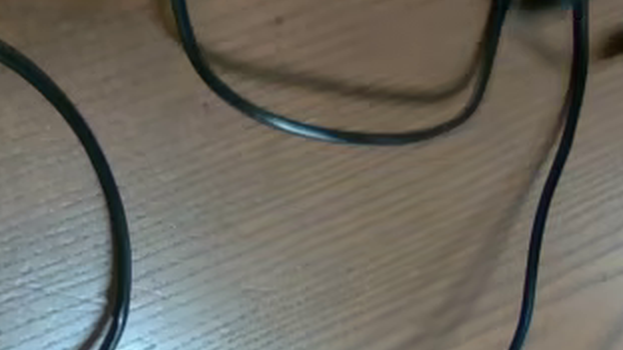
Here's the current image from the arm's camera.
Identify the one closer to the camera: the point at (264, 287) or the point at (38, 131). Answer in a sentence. Out of the point at (264, 287) and the point at (38, 131), closest to the camera is the point at (38, 131).
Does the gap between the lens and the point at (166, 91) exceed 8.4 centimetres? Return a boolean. True
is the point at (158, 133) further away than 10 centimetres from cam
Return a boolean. True
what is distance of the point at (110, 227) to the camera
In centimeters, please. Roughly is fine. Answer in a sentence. Seen from the camera, the point at (110, 227) lies at a depth of 20 centimetres.
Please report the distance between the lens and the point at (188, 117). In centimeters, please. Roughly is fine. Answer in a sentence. The range from the camera to the point at (188, 117) is 21 centimetres.
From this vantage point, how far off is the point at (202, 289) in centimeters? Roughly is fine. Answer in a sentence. The distance from the camera to the point at (202, 289) is 22 centimetres.
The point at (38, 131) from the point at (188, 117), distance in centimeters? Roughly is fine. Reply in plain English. Straight-line distance, the point at (38, 131) to the point at (188, 117): 5 centimetres.
